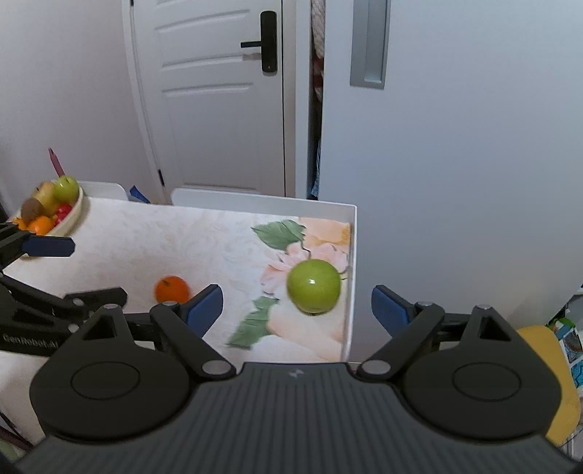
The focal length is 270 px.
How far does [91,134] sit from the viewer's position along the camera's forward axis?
93.2cm

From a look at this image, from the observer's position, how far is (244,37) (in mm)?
934

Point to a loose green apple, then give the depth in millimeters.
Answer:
(314, 286), 238 millimeters

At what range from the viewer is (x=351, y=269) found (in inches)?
10.44

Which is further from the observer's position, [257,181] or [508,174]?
[257,181]

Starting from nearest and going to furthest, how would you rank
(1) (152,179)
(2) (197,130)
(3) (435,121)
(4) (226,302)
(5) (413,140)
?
1. (4) (226,302)
2. (3) (435,121)
3. (5) (413,140)
4. (2) (197,130)
5. (1) (152,179)

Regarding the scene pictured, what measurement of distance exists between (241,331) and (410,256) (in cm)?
35.7

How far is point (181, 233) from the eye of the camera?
35.6 centimetres

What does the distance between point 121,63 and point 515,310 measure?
1.864m

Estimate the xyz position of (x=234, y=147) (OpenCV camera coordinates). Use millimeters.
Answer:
(-299, -376, 1283)

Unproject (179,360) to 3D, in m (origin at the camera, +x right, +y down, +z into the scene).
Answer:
(-0.031, 0.037, 0.061)

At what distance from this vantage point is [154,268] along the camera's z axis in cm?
30.5

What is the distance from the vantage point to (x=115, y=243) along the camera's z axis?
1.108ft

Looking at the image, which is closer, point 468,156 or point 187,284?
point 187,284

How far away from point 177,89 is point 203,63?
0.194 meters

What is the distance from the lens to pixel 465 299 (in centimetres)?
53.0

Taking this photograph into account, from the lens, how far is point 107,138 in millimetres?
1043

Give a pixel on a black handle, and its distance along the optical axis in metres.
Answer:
[267, 43], 0.928 metres

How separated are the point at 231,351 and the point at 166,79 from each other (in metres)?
1.324
